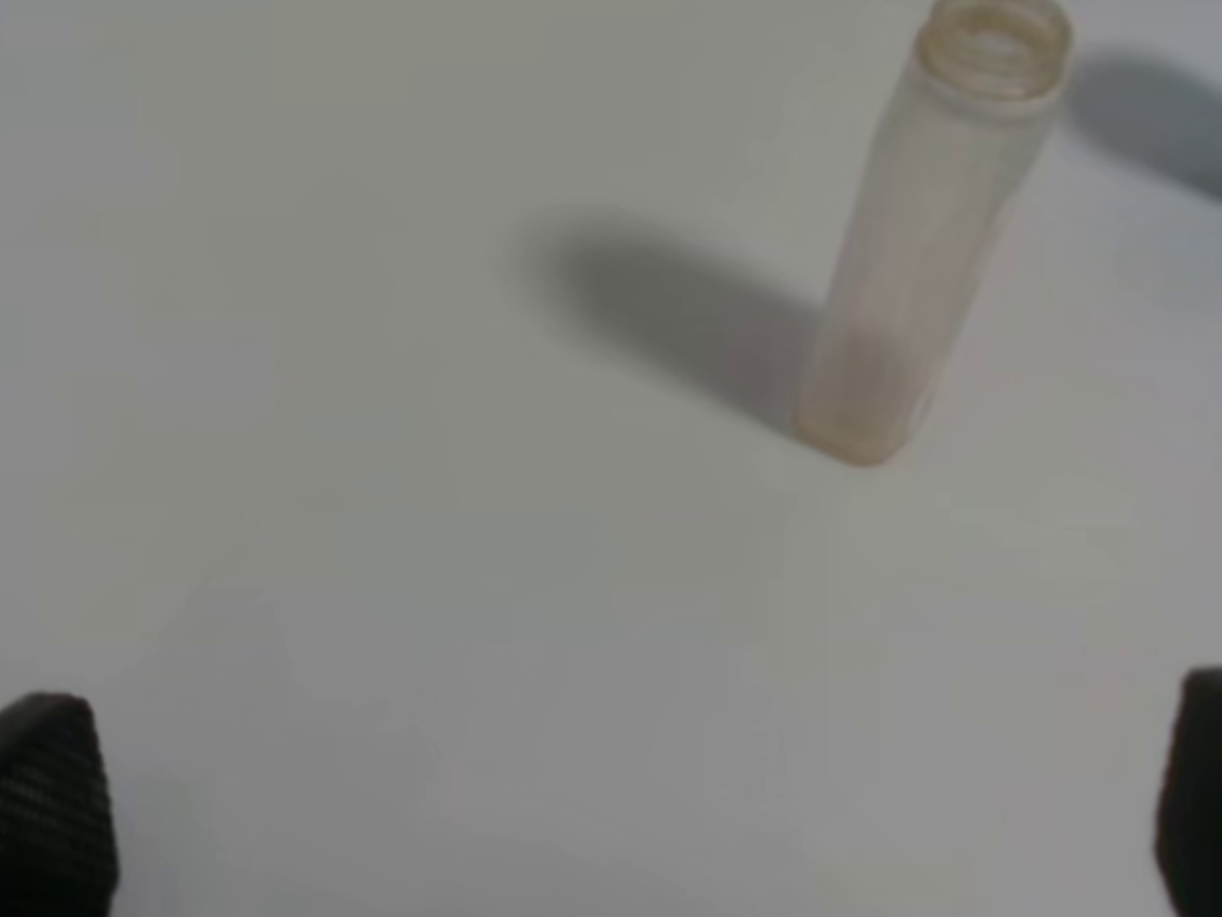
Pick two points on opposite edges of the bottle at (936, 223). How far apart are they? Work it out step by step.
Real size: about 3.7 cm
Edges: (860, 192), (989, 245)
Size in the image = sqrt((989 - 860)^2 + (245 - 192)^2) = 139 px
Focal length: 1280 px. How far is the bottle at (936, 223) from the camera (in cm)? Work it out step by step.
Distance = focal length * real size / size in the image = 1280 * 3.7 / 139 = 34.1 cm
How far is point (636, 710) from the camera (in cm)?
36.6
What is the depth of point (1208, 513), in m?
0.411
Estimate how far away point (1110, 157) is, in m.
0.510
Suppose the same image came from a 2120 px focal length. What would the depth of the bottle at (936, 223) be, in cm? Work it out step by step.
Distance = focal length * real size / size in the image = 2120 * 3.7 / 139 = 56.4 cm
